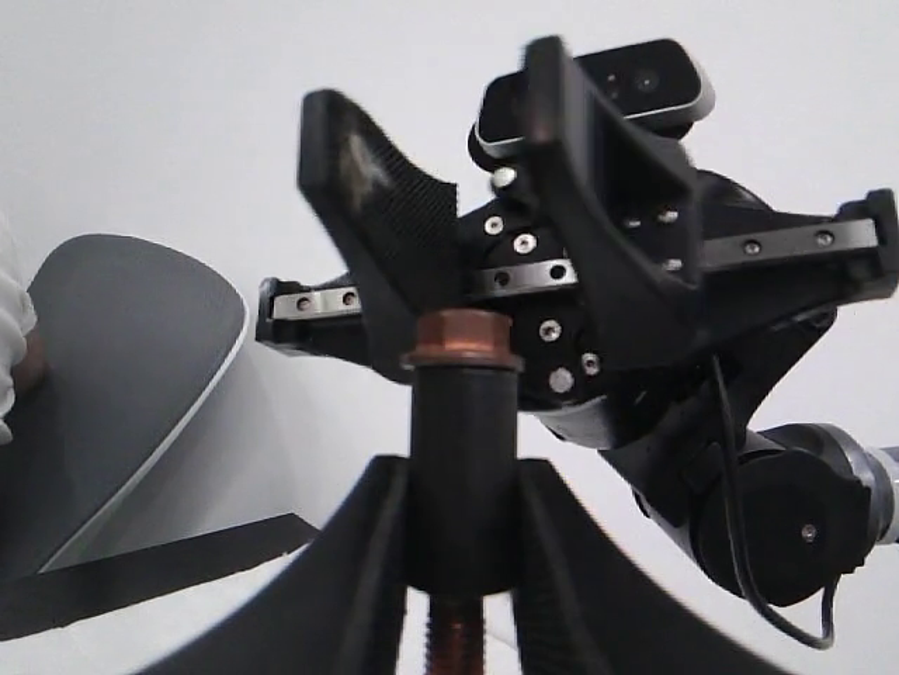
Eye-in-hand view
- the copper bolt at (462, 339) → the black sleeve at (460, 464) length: 19 millimetres.
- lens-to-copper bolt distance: 109 millimetres.
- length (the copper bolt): 15 millimetres.
